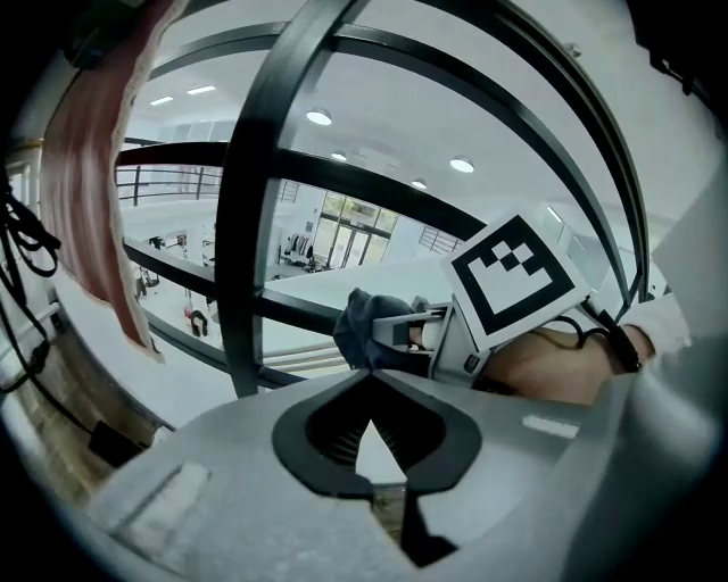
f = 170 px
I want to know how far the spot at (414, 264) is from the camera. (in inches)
about 67.7 inches

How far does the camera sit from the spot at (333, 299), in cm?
about 184.8 centimeters

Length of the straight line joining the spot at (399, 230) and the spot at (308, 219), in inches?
about 160.1 inches

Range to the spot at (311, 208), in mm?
about 6882 millimeters

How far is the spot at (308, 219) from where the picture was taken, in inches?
about 278.1 inches

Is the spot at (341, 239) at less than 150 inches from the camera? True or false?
false

